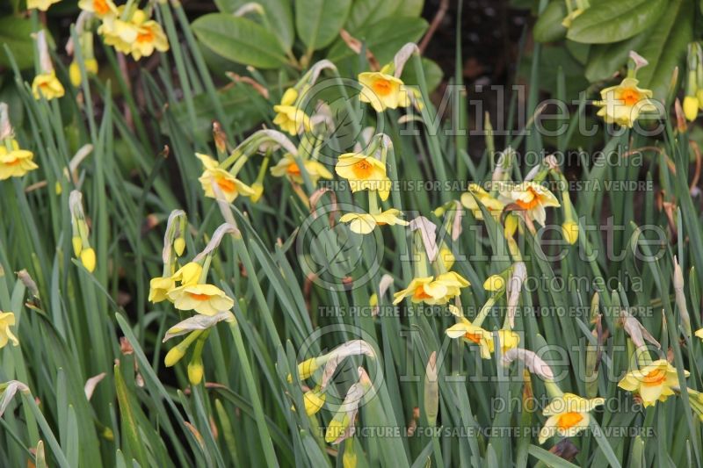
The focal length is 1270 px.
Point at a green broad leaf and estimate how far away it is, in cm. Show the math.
Location: (382, 38)
Opposite edges: (328, 56), (426, 24)
Span in pixels = √((426 - 328)² + (56 - 24)²) = 103 px
True span ≈ 7.5 cm
Distance = focal length × true span / span in pixels = 1270 × 7.5 / 103 = 92.5 cm
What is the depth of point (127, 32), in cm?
81.6
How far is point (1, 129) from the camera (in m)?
0.771
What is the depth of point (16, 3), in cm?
93.9
